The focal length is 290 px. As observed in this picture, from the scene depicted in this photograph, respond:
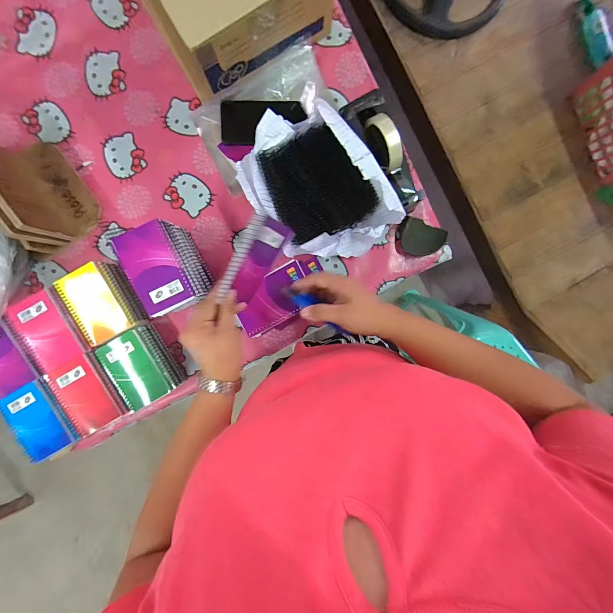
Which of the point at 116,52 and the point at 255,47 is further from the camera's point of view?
the point at 116,52

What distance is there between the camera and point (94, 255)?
56.7 cm

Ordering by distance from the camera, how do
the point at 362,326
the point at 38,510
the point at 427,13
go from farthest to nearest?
the point at 38,510, the point at 427,13, the point at 362,326

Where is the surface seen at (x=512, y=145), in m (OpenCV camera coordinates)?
(0.630, -0.493, 0.897)

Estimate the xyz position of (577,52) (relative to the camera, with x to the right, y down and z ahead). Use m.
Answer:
(0.798, -0.748, 0.866)

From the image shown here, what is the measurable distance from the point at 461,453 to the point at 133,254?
478 mm

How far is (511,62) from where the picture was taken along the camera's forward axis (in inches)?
33.11

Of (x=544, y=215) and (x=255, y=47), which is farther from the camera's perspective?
(x=544, y=215)

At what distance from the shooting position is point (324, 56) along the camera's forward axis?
1.799 feet

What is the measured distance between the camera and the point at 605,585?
0.13 metres

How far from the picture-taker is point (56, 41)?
546 mm

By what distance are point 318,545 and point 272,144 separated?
0.52 meters

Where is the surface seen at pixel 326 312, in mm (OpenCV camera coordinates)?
(26, 8, 381)

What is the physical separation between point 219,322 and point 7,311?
42.2cm

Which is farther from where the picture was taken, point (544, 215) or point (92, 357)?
point (544, 215)

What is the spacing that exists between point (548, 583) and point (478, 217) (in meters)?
0.98

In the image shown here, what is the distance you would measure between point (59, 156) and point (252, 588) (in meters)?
0.73

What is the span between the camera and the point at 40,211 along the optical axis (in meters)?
0.50

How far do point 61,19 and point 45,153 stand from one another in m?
0.25

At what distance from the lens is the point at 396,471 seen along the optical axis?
0.636ft

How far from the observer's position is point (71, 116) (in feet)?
1.82

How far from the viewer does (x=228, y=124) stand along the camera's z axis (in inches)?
23.49

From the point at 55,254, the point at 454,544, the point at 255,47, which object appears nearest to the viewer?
the point at 454,544
